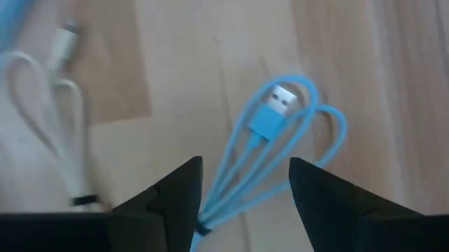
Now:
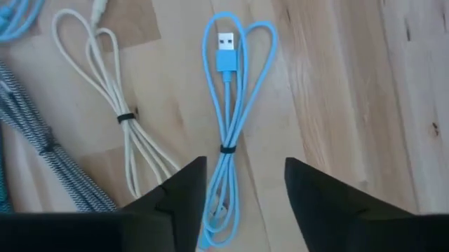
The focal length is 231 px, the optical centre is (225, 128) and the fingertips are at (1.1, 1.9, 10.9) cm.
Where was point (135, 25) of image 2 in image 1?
[115, 96]
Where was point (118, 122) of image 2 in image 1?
[71, 203]
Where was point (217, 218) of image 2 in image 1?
out of view
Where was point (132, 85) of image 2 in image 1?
[100, 169]
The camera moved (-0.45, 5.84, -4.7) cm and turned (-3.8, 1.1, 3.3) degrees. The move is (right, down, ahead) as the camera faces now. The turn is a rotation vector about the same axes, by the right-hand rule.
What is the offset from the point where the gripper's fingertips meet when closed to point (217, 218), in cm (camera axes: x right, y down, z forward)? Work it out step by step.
Same point in image 1: out of view, so can't triangulate
Depth by eye ≈ 18.4 cm
Right of the camera = (x − centre x) × depth / focal length = (217 − 225) × 18.4 / 231 = -0.6 cm
Down from the camera = (y − centre y) × depth / focal length = (218 − 128) × 18.4 / 231 = 7.2 cm
From the fingertips = (right, down, depth) − fingertips = (-0.6, 7.2, 18.4) − (1.1, 1.9, 10.9) = (-1.7, 5.3, 7.5) cm
Is that point where the fingertips would close? no
